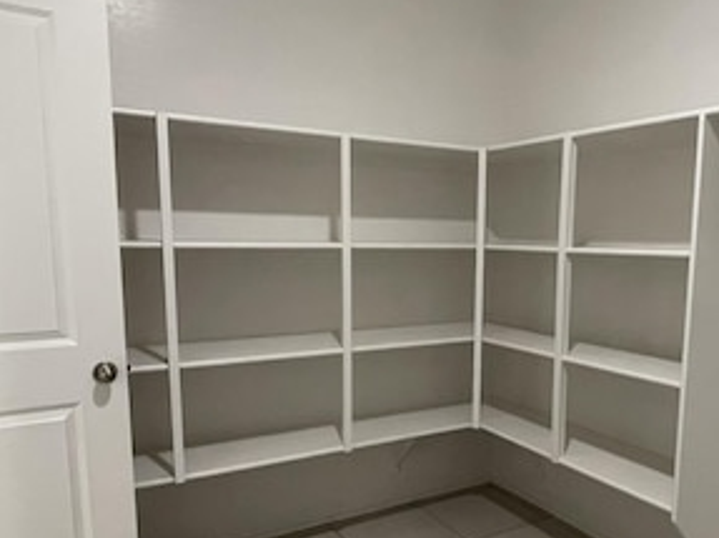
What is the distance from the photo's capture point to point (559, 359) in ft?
7.42

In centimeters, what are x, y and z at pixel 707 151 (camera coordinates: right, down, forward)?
(107, -36, 175)

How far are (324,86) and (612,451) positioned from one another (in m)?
1.96

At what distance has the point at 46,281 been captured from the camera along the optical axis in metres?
1.99

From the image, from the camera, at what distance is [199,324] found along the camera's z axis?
2.61 m

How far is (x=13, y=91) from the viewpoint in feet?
6.36

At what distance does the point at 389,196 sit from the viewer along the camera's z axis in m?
2.88

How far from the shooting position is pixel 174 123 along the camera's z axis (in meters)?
2.29

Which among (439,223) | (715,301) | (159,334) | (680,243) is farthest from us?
(439,223)

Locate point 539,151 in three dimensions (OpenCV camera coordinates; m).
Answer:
(0.78, -0.49, 2.54)

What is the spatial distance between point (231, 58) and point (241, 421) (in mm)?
1478

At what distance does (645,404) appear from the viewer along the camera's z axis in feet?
7.50

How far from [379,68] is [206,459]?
182 cm

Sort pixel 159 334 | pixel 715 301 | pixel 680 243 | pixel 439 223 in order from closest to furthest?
pixel 715 301, pixel 680 243, pixel 159 334, pixel 439 223

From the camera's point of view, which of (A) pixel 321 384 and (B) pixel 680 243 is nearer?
(B) pixel 680 243

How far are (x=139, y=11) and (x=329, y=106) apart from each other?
76 centimetres

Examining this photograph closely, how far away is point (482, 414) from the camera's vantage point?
2.82 meters

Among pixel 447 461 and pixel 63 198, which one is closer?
pixel 63 198

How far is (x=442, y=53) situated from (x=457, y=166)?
20.8 inches

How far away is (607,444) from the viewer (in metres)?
2.39

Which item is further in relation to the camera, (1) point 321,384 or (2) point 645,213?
(1) point 321,384

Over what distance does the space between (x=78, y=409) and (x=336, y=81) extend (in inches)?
64.9

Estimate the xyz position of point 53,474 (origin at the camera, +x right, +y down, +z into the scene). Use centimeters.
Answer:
(-91, 65, 201)
